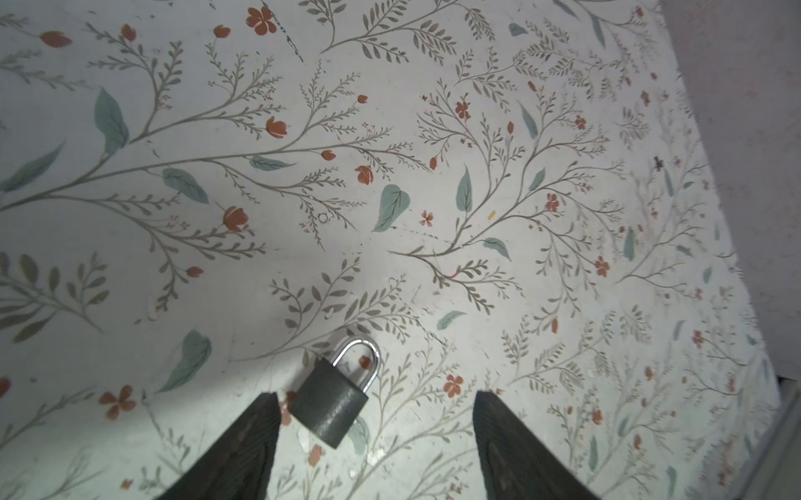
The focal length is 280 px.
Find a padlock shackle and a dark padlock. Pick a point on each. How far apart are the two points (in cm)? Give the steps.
Padlock shackle: at (357, 339), depth ≈ 15.8 cm
Dark padlock: at (329, 401), depth ≈ 14.1 cm
Gap across the image ≈ 2.7 cm
Depth gap = 15.8 - 14.1 = 1.7 cm
Total distance = √(gap across the image² + depth gap²) = √(2.7² + 1.7²) = 3.2 cm
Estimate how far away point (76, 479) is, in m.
0.11
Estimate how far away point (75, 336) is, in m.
0.12
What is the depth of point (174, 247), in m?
0.13
